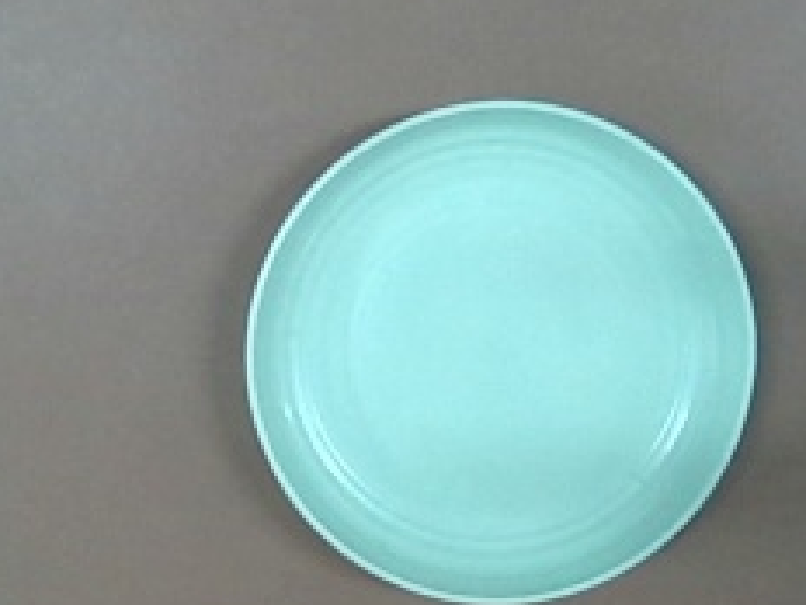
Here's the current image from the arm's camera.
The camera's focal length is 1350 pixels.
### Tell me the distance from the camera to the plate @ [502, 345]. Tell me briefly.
Roughly 54.6cm.

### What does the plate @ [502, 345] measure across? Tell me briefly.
Around 19.8cm, I'd say.

